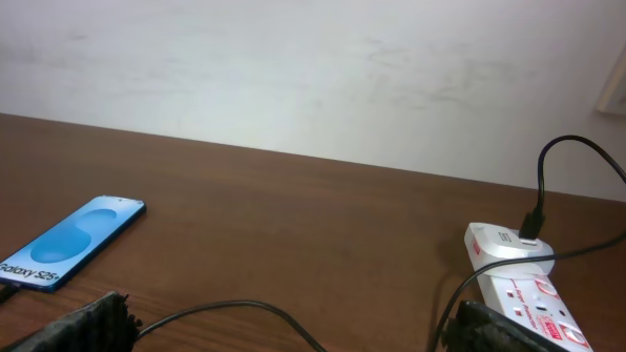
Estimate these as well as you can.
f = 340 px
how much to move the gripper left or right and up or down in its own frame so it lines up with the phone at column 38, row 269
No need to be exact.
left: 10 inches / down: 5 inches
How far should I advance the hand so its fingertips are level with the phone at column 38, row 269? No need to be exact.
7 inches
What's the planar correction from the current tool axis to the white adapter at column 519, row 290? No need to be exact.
right: 8 inches / down: 6 inches
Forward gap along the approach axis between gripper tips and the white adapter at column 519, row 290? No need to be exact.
7 inches
